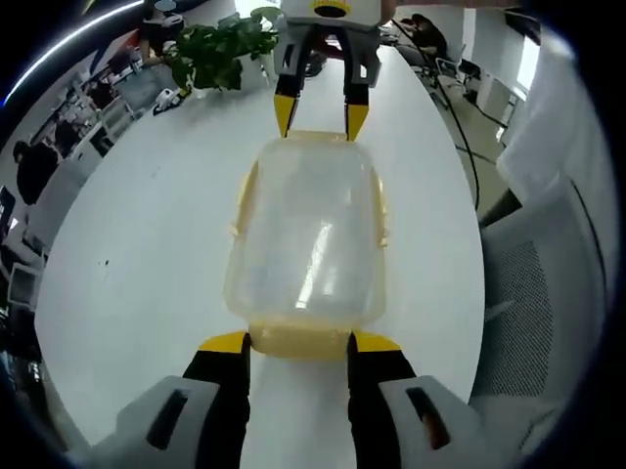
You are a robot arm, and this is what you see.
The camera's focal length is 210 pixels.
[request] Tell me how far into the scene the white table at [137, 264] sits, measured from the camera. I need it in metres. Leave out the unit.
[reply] 0.243
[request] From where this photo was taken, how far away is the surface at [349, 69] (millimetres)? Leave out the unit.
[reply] 143
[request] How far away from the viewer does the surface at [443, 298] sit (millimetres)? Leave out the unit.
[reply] 186
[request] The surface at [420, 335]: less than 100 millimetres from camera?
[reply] No.
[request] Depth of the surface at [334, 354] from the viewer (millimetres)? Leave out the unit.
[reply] 108
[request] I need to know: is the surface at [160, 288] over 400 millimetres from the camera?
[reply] No.
